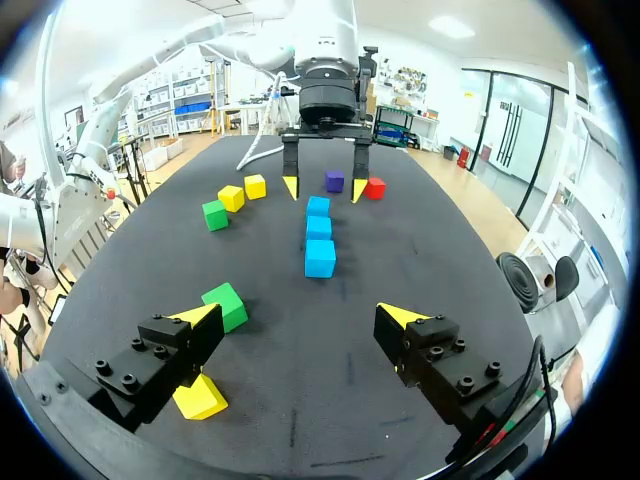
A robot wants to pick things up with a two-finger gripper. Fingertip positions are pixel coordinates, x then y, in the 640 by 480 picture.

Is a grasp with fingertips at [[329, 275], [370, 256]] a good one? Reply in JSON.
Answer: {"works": false, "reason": "finger_hits_object"}

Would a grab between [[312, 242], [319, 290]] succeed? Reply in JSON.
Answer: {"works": true}

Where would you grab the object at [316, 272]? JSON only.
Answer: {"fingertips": [[295, 262], [341, 264]]}

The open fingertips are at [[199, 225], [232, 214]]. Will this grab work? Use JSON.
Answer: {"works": true}

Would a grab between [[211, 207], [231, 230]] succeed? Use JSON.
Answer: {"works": true}

